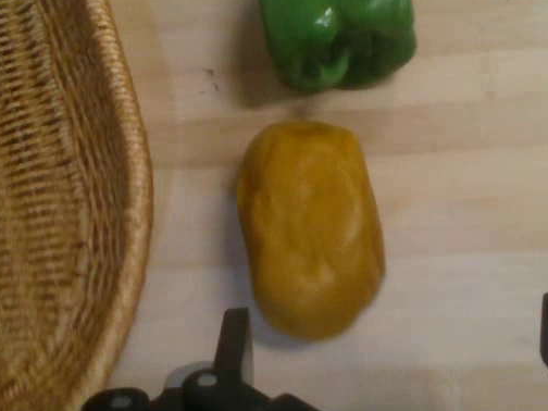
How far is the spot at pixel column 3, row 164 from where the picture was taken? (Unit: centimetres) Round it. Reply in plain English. From where the picture was taken, the spot at pixel column 3, row 164 is about 32 centimeters away.
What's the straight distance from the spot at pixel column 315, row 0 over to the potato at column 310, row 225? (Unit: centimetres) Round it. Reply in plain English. The distance from the spot at pixel column 315, row 0 to the potato at column 310, row 225 is 9 centimeters.
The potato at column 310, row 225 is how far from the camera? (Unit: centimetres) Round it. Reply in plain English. From the viewpoint of this photo, the potato at column 310, row 225 is 26 centimeters away.
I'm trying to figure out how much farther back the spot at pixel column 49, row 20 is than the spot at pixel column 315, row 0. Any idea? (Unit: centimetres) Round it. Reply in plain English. The difference in camera distance, the spot at pixel column 49, row 20 minus the spot at pixel column 315, row 0, is 5 centimeters.
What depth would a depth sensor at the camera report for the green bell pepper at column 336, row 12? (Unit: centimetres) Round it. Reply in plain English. The camera sees the green bell pepper at column 336, row 12 at a depth of 27 centimeters.
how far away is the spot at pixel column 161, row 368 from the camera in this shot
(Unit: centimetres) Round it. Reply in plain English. The spot at pixel column 161, row 368 has a depth from the camera of 30 centimeters.
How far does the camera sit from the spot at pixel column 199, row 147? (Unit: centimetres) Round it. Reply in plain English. The camera is separated from the spot at pixel column 199, row 147 by 32 centimeters.
